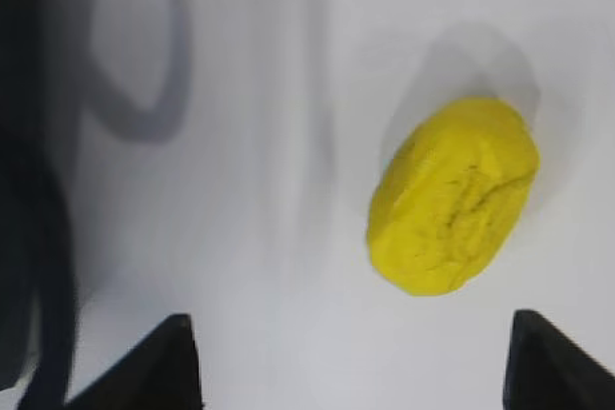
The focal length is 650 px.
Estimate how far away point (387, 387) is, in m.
0.298
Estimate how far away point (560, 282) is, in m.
0.261
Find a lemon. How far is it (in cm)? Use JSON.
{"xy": [450, 198], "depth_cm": 21.7}
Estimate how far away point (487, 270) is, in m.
0.271
